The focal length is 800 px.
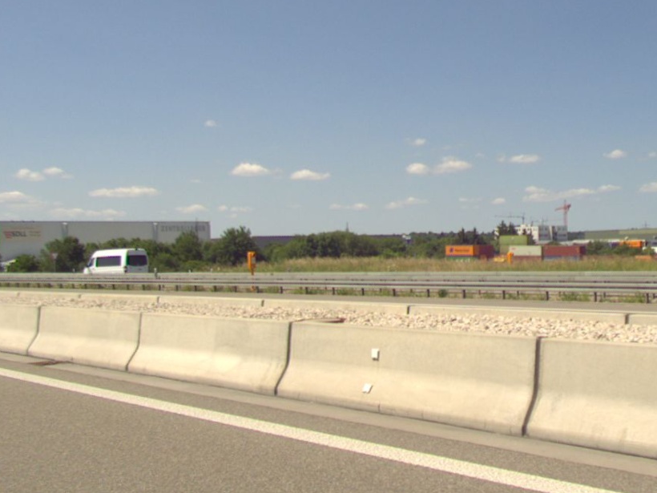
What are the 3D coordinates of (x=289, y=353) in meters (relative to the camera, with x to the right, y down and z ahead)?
(-0.42, 1.20, 9.43)

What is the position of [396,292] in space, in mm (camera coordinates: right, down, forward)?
(3324, 2162, 38392)

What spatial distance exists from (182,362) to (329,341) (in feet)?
9.47

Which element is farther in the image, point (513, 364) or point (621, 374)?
point (513, 364)

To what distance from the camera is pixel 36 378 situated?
11460mm

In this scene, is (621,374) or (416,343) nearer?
(621,374)

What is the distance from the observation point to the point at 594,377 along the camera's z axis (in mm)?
6297

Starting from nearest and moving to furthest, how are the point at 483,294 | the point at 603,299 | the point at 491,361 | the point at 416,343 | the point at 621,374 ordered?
the point at 621,374
the point at 491,361
the point at 416,343
the point at 603,299
the point at 483,294

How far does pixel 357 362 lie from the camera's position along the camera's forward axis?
854cm

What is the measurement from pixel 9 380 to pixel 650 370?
8.75 metres

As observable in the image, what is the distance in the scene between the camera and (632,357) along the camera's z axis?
20.0 feet

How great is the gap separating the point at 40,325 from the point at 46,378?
11.1 feet

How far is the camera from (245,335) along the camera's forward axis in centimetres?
1010

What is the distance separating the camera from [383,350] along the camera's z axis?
324 inches

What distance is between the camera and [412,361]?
7920 millimetres

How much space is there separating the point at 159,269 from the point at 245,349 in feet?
169

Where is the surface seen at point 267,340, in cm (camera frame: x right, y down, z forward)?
(-70, 109, 977)

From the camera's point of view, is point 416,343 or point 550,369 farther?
point 416,343

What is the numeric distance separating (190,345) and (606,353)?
20.4 ft

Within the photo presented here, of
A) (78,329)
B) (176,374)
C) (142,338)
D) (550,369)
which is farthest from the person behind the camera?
(78,329)

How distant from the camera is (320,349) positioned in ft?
29.5

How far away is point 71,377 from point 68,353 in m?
1.76

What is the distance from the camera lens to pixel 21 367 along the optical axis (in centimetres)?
1297
